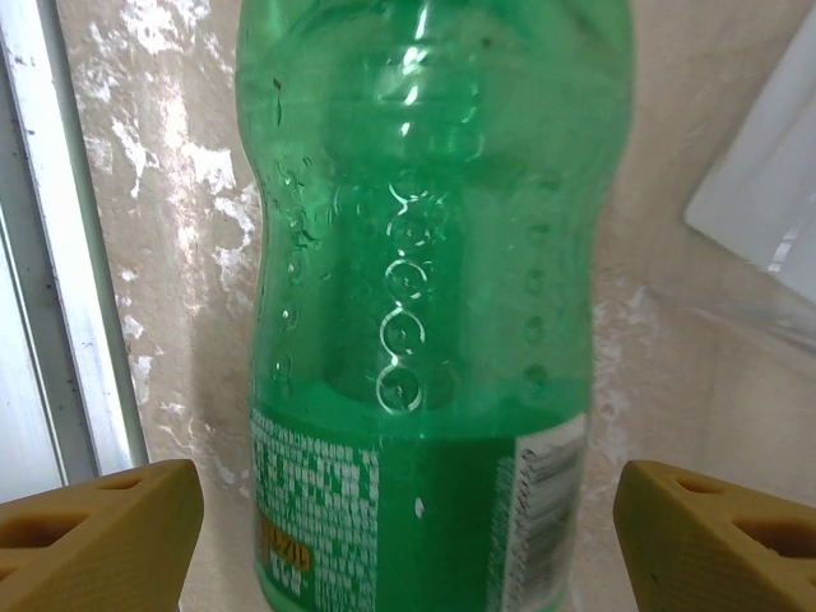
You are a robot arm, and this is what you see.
**If a torch held at the camera lights two identical objects, which ends up lit more strongly, the metal rail seen at column 51, row 255 or the green bottle seen at column 421, row 255?
A: the metal rail
B: the green bottle**
B

**From the camera's view, to sweep the metal rail seen at column 51, row 255 away from the gripper, do you sweep to the left?
A: yes
B: no**
A

**If a ripple spread out evenly in all directions from the camera, which object would it pass first, the metal rail seen at column 51, row 255 or the green bottle seen at column 421, row 255?
A: the green bottle
B: the metal rail**
A

**To shift a zoomed-in viewing window from the green bottle seen at column 421, row 255 over to the metal rail seen at column 51, row 255, would the window move right or left?
A: right
B: left**
B

